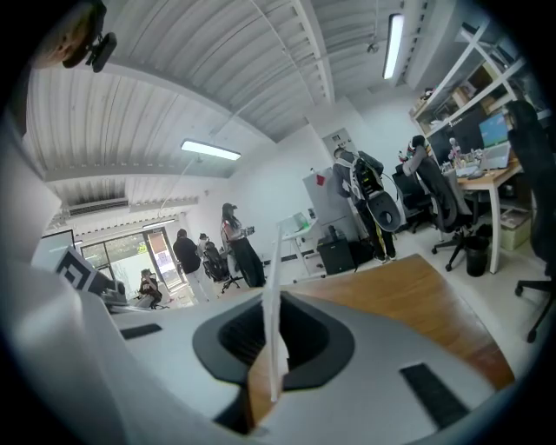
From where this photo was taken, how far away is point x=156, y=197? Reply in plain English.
Depth: 2.95 m.
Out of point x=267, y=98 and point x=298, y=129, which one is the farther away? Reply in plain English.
Probably point x=298, y=129.
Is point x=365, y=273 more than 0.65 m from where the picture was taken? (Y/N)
N
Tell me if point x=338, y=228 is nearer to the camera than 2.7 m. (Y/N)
Y
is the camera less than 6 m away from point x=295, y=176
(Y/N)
Y
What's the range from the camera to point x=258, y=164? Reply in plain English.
It's roughly 3.13 m from the lens.
